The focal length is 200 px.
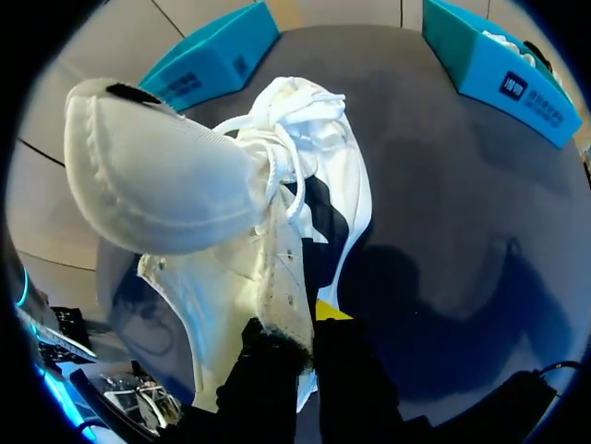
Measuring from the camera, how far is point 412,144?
7.96 inches

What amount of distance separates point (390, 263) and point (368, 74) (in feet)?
0.991

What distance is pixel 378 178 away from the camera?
8.03 inches

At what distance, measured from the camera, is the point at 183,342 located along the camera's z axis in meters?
0.219

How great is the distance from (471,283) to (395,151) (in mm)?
180

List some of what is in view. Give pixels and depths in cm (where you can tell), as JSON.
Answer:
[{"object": "dark table", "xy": [443, 185], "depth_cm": 18.3}, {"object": "white shoe", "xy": [278, 232]}]

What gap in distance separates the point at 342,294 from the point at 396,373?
0.116 meters

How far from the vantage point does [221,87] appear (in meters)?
0.291

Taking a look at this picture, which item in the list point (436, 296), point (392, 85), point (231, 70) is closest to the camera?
point (436, 296)

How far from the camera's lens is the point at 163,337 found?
230mm

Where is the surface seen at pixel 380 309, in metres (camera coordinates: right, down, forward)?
(0.073, 0.083, 0.175)

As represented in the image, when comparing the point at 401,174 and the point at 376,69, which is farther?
the point at 376,69

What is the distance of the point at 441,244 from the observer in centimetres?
17.2

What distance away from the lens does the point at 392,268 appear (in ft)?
0.594

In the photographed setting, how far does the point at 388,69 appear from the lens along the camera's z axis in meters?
0.237

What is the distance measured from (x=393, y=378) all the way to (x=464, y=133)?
1.078ft

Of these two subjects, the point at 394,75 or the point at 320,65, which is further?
the point at 320,65

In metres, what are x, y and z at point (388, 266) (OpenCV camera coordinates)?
(0.081, 0.040, 0.183)
